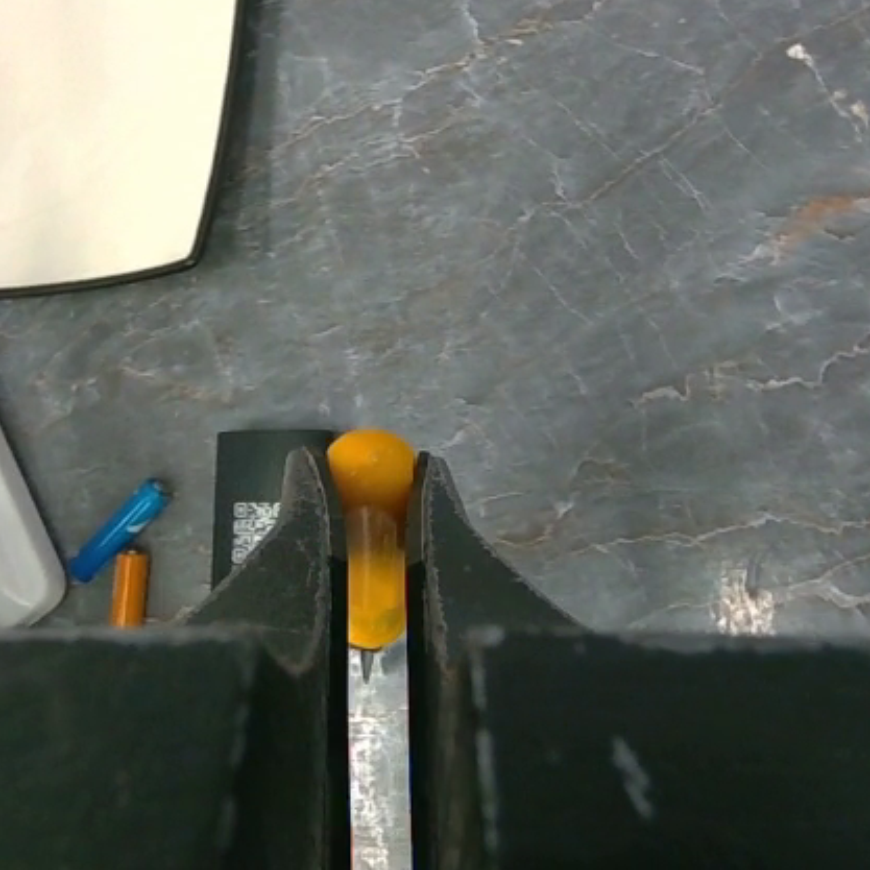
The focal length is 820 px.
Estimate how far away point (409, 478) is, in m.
0.135
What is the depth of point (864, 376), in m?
0.217
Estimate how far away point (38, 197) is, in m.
0.304
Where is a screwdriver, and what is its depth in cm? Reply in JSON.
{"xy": [370, 460], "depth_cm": 13.3}
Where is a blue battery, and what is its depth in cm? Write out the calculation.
Pixel: (149, 501)
Opposite edges: (75, 578), (164, 484)
Size in the image = √((164 − 75)² + (578 − 484)²) = 129 px
Actual size ≈ 4.5 cm
Distance = focal length × actual size ÷ size in the image = 820 × 4.5 ÷ 129 = 28.6 cm
